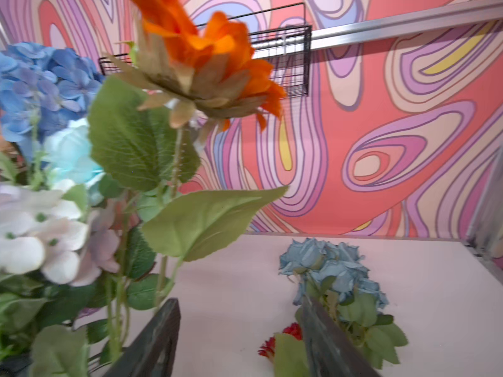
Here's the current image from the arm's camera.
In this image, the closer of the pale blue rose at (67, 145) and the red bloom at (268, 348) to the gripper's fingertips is the pale blue rose.
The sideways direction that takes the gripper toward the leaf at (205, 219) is left.
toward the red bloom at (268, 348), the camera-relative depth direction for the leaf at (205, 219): farther
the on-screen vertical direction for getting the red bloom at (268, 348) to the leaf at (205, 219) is up
